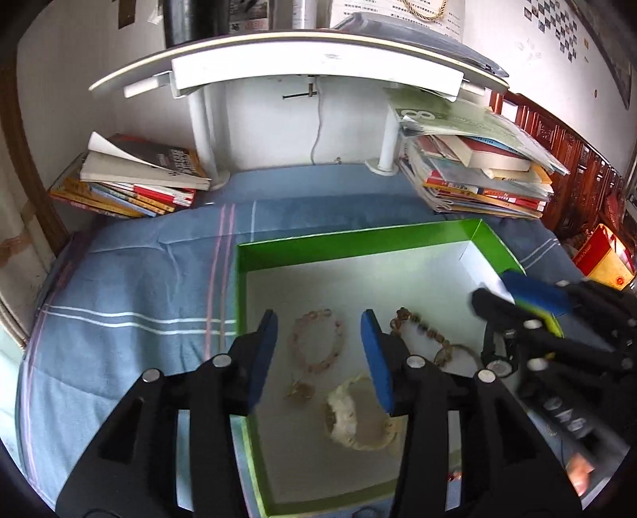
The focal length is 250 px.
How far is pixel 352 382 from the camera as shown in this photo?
6.32 inches

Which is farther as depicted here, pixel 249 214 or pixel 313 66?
pixel 249 214

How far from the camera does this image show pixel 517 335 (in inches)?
3.34

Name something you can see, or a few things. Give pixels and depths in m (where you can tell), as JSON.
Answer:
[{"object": "pale bracelet", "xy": [354, 422]}, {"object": "green box", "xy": [359, 239], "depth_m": 0.225}, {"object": "pink bead bracelet", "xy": [316, 339]}, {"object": "small charm", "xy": [298, 392], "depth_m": 0.172}, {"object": "watch", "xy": [497, 362], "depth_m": 0.169}, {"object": "white shelf stand", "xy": [295, 67], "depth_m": 0.142}]

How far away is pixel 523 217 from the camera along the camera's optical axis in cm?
36.4

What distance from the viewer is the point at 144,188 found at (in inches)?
11.94

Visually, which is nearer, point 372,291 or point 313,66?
point 313,66

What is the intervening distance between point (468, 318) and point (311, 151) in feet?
1.396

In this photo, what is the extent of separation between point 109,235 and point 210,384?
1.358ft

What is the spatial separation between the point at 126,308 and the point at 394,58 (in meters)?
0.370

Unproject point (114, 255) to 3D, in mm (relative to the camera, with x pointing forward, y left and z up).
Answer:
(278, 312, -4)

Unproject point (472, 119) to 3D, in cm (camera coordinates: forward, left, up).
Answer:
(25.3, -21.4, 18.5)

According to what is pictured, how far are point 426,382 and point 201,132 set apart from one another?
0.432 meters

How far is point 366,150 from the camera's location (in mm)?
502

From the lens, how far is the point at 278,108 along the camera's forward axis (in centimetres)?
40.7

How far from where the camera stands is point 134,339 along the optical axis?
195mm

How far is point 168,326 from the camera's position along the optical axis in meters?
0.218

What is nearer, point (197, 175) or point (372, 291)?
point (372, 291)
